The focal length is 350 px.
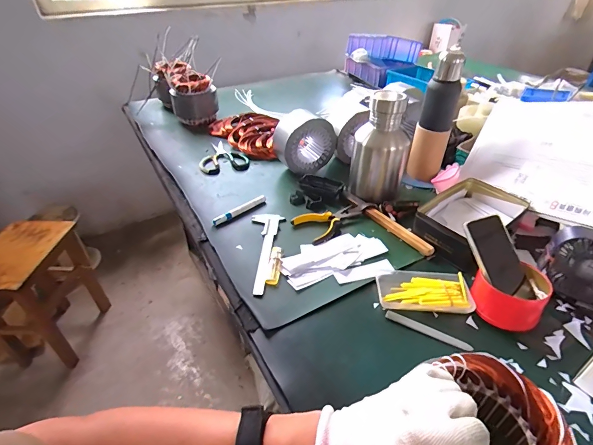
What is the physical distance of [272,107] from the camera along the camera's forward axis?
5.153 feet

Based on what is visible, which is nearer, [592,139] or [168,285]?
[592,139]

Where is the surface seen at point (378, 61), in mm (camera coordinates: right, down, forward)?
(361, -708, 1549)

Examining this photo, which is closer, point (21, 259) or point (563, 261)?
point (563, 261)

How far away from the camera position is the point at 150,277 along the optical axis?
1639 millimetres

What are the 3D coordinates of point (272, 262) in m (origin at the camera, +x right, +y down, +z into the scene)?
(-0.045, 0.074, 0.651)

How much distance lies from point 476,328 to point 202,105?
40.63 inches

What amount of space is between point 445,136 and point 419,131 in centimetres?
6.1

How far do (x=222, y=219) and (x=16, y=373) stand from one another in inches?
48.15

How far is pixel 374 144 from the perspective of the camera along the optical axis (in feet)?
2.51

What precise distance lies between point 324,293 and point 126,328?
1188 millimetres

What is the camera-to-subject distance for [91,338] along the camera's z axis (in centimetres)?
144.5

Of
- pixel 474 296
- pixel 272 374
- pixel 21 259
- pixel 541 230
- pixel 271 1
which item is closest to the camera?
pixel 272 374

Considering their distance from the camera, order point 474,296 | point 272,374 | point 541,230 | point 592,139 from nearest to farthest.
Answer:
point 272,374, point 474,296, point 592,139, point 541,230

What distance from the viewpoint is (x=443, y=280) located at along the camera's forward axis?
24.19 inches

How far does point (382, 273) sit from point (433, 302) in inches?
3.94

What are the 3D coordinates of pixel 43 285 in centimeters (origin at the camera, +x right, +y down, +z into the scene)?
(-99.7, 24.9, 139.1)

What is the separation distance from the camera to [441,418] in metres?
0.27

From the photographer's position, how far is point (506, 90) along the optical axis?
1379 mm

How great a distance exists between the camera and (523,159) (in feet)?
2.52

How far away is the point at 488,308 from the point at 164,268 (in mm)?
1475

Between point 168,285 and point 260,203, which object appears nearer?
point 260,203

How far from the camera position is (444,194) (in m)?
0.78
